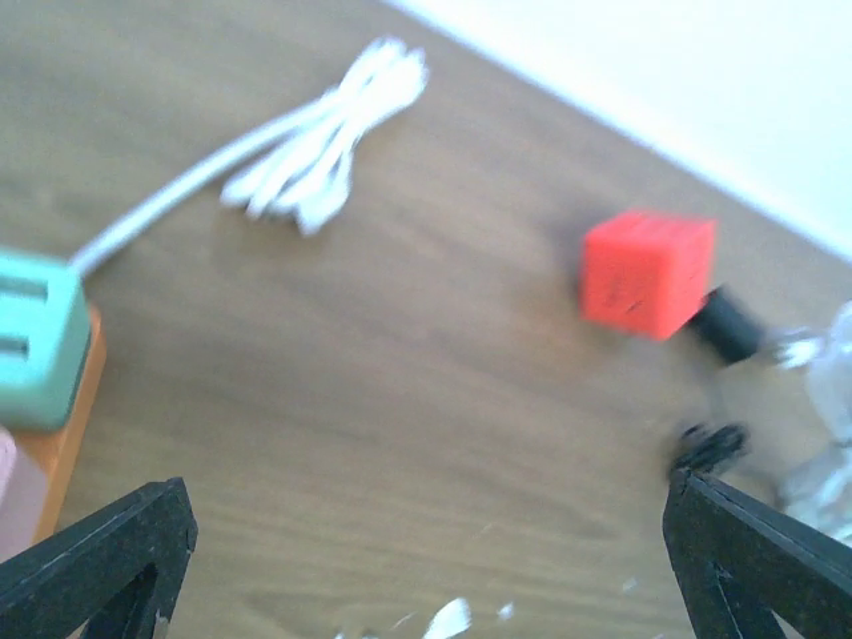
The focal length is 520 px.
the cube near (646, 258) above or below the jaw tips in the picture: Above
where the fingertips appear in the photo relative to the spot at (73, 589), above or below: Above
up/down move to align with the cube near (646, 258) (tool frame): 23 millimeters down
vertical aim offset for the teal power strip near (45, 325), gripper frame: 10 millimeters up
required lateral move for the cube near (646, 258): Right
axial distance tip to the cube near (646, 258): 217 millimeters
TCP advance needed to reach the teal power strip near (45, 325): 59 millimeters
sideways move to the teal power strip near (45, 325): 106 millimeters to the left
